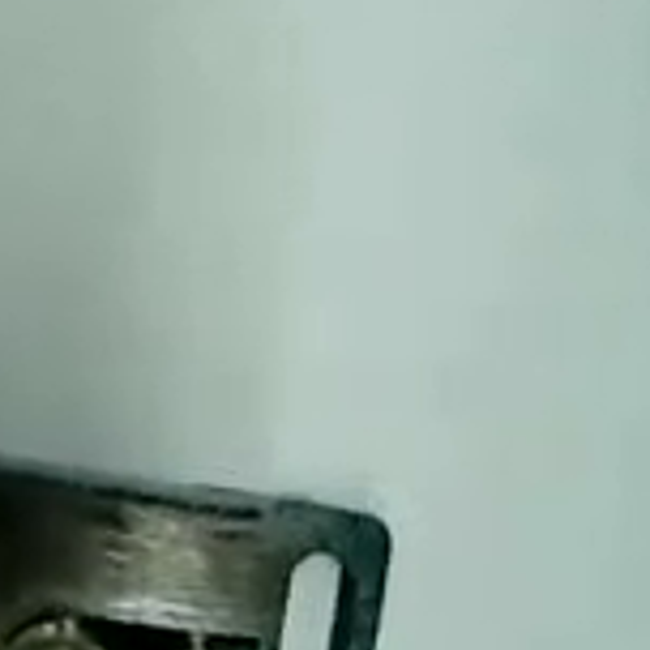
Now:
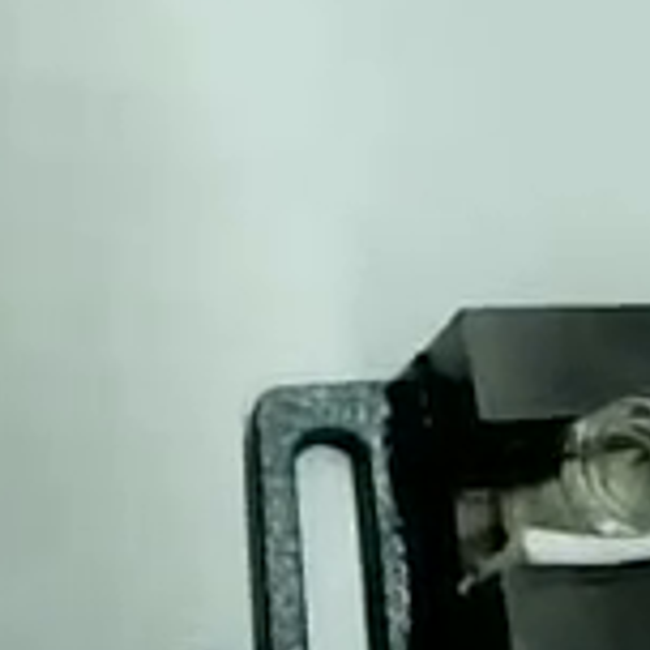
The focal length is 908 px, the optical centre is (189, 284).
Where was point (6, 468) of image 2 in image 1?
out of view
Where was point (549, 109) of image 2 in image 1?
[201, 143]
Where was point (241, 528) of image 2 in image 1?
out of view
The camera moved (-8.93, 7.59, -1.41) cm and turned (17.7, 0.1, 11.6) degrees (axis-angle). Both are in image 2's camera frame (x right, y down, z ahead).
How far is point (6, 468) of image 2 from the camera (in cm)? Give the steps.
In image 1: out of view, so can't triangulate
Estimated depth ≈ 16.5 cm
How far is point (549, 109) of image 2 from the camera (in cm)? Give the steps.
In image 1: (201, 143)
Lens distortion: too large to triangulate
Estimated depth ≈ 21.6 cm
